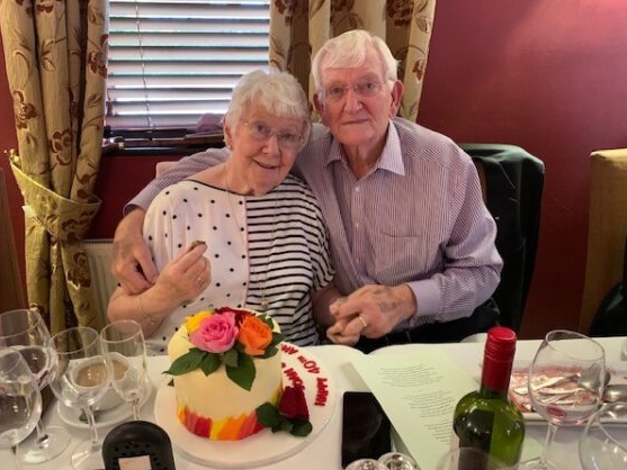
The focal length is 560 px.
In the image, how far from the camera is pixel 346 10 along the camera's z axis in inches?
74.6

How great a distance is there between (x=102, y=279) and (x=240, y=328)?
1417 mm

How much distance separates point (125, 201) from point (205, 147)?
1.20ft

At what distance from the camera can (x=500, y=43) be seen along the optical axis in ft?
6.90

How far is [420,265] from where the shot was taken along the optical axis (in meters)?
1.60

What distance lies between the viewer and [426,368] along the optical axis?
1120mm

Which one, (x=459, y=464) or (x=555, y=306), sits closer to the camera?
(x=459, y=464)

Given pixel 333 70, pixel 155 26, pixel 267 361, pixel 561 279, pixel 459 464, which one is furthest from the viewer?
pixel 561 279

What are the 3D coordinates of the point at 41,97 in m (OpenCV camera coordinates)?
(-0.90, -0.45, 1.82)

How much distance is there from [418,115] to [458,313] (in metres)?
0.91

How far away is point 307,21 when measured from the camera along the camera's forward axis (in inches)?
75.6

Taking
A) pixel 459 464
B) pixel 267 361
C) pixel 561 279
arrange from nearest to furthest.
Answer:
pixel 459 464 < pixel 267 361 < pixel 561 279

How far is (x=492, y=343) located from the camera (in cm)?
70

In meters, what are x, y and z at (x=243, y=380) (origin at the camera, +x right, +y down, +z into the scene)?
(-0.11, 0.23, 0.89)

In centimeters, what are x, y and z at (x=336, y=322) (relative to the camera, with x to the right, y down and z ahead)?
(6, 23, 145)

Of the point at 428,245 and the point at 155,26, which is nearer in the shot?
the point at 428,245

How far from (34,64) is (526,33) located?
68.7 inches

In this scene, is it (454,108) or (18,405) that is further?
(454,108)

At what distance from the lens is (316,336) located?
1617 millimetres

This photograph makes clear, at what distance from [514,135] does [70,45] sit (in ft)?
5.50

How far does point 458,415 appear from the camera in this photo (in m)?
0.82

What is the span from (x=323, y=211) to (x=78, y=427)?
87 centimetres

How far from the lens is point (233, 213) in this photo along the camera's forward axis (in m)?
1.53
